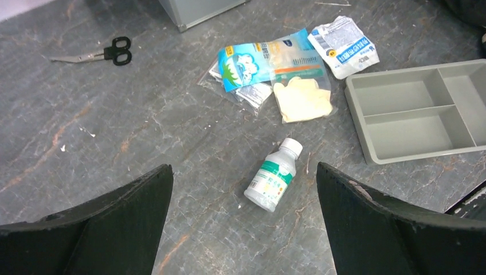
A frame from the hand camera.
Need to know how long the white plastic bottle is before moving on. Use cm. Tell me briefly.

Roughly 10.1 centimetres at its longest.

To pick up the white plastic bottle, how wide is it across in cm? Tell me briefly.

4.2 centimetres or so.

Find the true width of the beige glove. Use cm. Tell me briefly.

Approximately 8.5 centimetres.

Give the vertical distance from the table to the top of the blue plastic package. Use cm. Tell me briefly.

It reaches 3.1 centimetres.

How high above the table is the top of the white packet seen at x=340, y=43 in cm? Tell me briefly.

It reaches 2.0 centimetres.

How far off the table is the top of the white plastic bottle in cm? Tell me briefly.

It reaches 4.6 centimetres.

